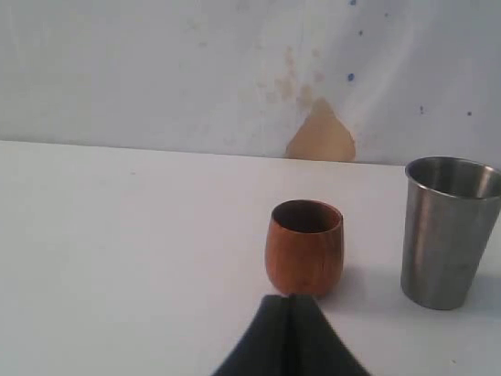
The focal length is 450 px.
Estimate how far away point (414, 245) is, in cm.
38.4
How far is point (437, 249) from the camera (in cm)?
36.7
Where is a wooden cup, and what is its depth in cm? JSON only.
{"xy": [304, 248], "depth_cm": 37.5}
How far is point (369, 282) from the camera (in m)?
0.438
